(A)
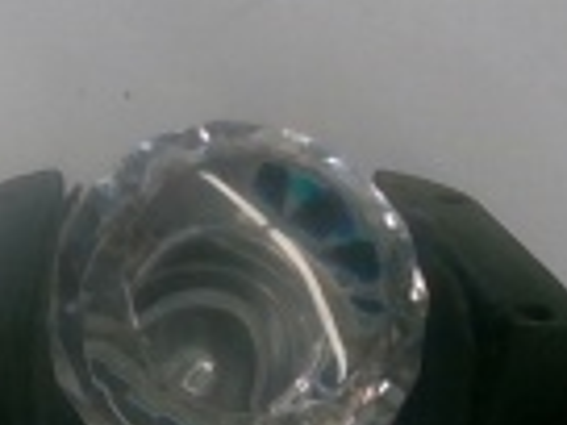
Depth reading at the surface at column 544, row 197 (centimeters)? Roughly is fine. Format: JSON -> {"value_cm": 17}
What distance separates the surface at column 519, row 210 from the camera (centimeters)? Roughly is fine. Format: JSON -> {"value_cm": 17}
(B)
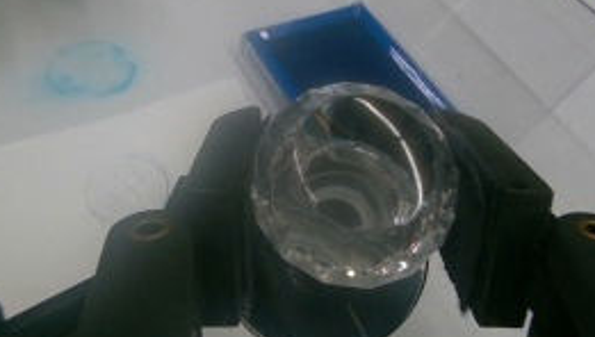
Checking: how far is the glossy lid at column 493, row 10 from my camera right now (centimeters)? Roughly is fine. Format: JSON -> {"value_cm": 26}
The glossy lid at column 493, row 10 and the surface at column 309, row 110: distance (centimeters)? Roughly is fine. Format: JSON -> {"value_cm": 21}
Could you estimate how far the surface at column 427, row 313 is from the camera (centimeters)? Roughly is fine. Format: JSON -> {"value_cm": 23}
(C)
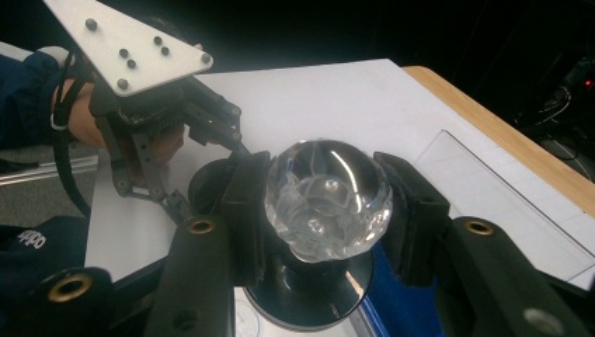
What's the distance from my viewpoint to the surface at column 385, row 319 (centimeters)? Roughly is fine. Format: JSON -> {"value_cm": 22}
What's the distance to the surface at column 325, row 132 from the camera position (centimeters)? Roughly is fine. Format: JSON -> {"value_cm": 40}
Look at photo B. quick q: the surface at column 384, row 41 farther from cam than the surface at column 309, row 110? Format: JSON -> {"value": true}
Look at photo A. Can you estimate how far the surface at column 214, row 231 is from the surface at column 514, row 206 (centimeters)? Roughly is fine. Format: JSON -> {"value_cm": 9}
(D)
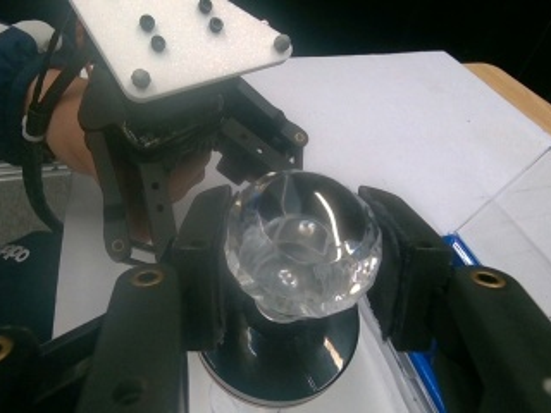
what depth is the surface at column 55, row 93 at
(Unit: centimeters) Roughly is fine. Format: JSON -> {"value_cm": 19}
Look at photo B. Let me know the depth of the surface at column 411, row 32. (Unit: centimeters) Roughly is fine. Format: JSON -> {"value_cm": 32}
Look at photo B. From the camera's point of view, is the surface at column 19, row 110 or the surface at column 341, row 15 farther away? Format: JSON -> {"value": "surface at column 341, row 15"}
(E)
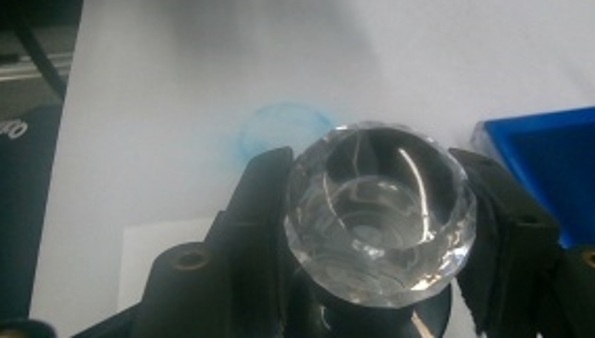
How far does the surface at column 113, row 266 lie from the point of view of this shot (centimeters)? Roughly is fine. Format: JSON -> {"value_cm": 18}
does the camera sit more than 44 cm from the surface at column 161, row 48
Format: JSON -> {"value": false}
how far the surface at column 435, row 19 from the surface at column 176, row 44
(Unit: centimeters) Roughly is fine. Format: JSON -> {"value_cm": 16}
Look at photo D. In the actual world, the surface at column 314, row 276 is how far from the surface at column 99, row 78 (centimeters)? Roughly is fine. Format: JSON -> {"value_cm": 13}
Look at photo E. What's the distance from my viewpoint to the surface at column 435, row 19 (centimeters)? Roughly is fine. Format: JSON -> {"value_cm": 28}
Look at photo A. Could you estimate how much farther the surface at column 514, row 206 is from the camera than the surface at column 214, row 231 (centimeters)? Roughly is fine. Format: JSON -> {"value_cm": 8}
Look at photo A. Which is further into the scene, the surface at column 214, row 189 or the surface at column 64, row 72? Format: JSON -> {"value": "surface at column 64, row 72"}
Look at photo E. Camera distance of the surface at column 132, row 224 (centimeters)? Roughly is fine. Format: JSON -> {"value_cm": 19}
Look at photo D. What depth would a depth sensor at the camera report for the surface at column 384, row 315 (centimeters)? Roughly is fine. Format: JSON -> {"value_cm": 9}
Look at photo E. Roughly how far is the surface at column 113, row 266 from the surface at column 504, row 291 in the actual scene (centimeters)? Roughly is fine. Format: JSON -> {"value_cm": 15}
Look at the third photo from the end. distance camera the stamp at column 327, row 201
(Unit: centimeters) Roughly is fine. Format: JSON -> {"value_cm": 8}
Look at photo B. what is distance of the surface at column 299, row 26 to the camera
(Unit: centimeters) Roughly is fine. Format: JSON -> {"value_cm": 30}
